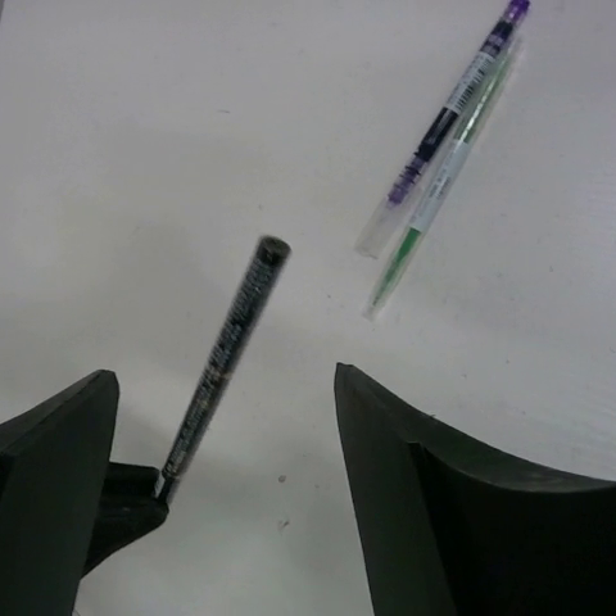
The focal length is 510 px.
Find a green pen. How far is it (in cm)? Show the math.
Location: (470, 125)
Edges: (373, 314), (511, 46)
Size in the image = √((511 - 373)² + (314 - 46)²) = 301 px
True size ≈ 14.8 cm
Distance = focal length × true size / size in the image = 510 × 14.8 / 301 = 25.1 cm
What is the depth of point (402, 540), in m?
0.087
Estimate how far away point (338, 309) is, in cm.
29.5
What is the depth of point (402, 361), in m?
0.270
